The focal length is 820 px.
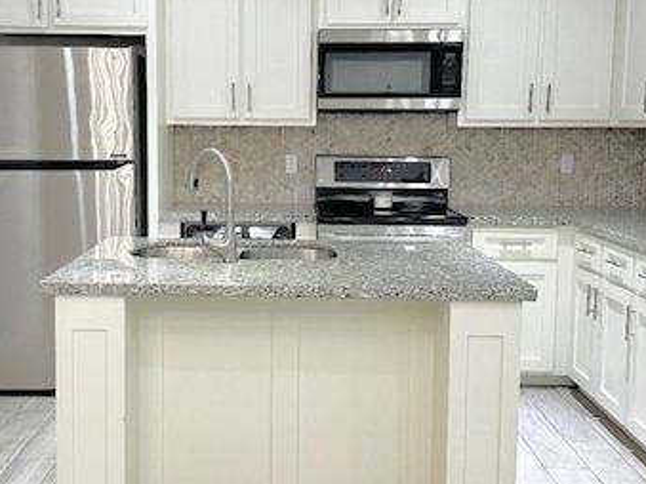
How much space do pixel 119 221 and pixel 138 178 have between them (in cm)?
28

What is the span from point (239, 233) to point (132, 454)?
1.72m

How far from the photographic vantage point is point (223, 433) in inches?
102

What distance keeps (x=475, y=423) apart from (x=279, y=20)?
264 centimetres

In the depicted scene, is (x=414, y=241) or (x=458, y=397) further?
(x=414, y=241)

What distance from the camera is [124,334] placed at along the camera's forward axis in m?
2.31

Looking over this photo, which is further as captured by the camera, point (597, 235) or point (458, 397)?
point (597, 235)

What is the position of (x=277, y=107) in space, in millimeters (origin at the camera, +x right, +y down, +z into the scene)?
(-246, -717, 4330)

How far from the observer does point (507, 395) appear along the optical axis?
234 centimetres

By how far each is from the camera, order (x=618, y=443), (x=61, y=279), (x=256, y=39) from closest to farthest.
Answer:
(x=61, y=279), (x=618, y=443), (x=256, y=39)

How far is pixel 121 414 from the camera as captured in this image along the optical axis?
7.61ft

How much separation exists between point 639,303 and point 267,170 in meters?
2.15

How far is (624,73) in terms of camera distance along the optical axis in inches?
166

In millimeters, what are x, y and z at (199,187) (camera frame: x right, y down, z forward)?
(-720, -315, 4684)

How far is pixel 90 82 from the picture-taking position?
12.4 ft

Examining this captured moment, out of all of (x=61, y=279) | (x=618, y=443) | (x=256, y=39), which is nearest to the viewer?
(x=61, y=279)

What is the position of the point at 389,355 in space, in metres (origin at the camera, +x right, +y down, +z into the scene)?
(0.20, 0.35, 2.56)

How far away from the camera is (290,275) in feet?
7.71

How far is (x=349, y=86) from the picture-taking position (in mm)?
4220

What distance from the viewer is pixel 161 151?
4.14 metres

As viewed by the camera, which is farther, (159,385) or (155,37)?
(155,37)

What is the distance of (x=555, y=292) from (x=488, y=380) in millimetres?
1945

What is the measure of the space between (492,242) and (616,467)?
4.09ft
